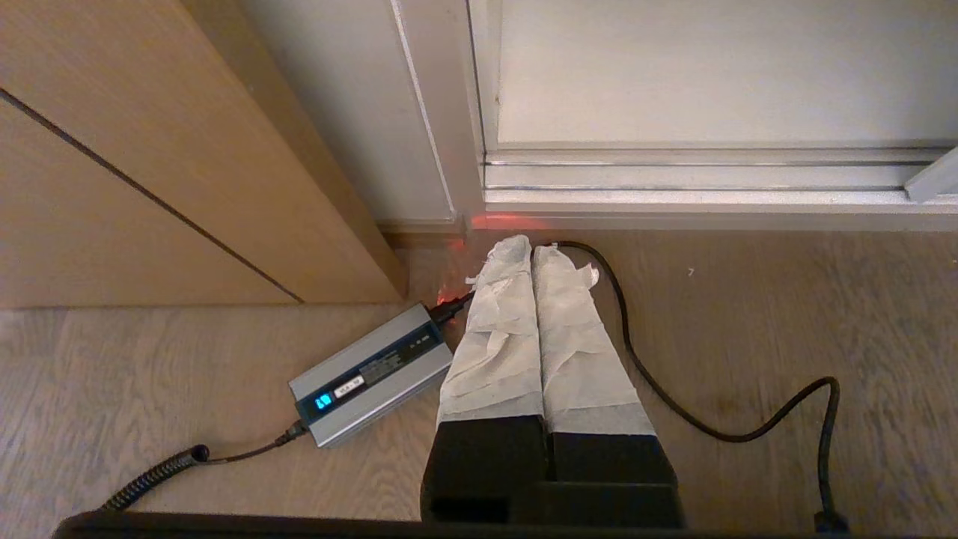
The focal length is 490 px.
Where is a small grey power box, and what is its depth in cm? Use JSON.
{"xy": [391, 364], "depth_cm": 67.6}
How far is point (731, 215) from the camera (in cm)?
73.8
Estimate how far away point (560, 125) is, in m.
0.763
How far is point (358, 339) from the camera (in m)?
0.748
